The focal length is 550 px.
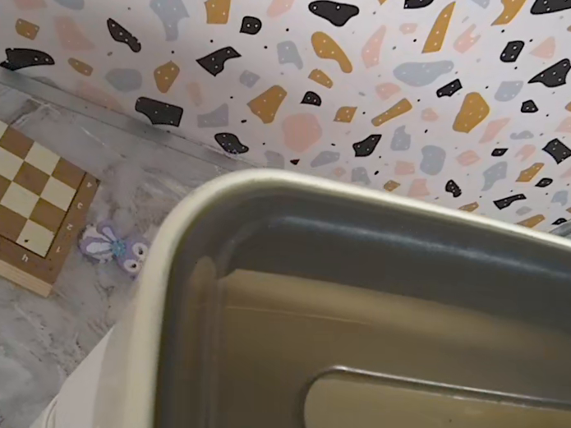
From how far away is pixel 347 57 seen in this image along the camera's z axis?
63.3 centimetres

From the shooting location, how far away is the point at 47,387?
1.434 feet

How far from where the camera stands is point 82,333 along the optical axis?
1.564ft

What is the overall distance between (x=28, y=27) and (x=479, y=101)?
0.51m

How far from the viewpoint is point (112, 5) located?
0.55m

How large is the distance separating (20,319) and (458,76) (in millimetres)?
526

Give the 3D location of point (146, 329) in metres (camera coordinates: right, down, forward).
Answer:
(-0.029, 0.023, 0.110)

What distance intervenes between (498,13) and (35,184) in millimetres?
483

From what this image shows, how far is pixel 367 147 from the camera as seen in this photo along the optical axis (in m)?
0.75

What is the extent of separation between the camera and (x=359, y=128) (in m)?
0.72

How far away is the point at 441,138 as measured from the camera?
74.9cm

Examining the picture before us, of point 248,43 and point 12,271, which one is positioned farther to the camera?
point 248,43

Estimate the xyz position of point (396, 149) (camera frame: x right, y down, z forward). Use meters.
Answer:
(0.143, -0.072, 0.760)

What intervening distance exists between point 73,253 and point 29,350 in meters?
0.10

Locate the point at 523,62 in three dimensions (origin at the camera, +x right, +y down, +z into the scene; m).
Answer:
(0.261, -0.151, 0.664)

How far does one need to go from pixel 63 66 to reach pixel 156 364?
56.7cm

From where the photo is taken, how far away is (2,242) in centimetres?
44.5

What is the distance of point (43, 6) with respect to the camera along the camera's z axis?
1.792 feet

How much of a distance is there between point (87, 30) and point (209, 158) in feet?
0.63
